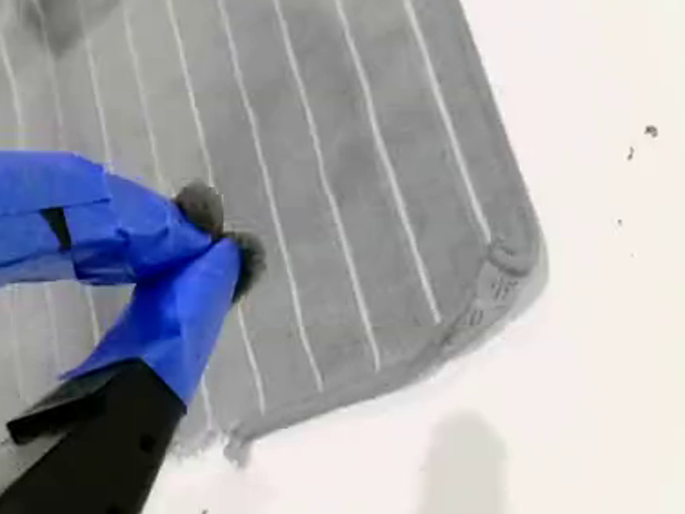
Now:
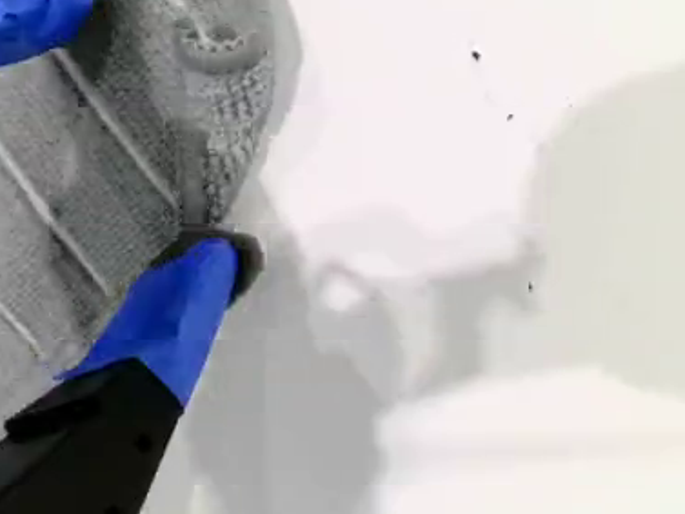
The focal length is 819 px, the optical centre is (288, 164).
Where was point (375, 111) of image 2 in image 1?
[553, 271]
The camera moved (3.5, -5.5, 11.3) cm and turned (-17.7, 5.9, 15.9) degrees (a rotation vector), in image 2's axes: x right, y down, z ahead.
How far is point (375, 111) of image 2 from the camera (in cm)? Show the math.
Match in image 1: (553, 271)
Lens distortion: small
With the camera's turn undone = (553, 271) rotated by (17.7, -5.9, -15.9) degrees = (451, -46)
Parallax in y = -46 - 111 = -157 px
Pixels from centre = -46 - 164 = -210 px
Depth = (focal length * move down - pixels from centre * move ahead) / parallax = (819 * (-5.5) - (-210) * 11.3) / (-157) = (-4504.5 - (-2373)) / (-157) = -2131.5 / (-157) = 13.6 cm
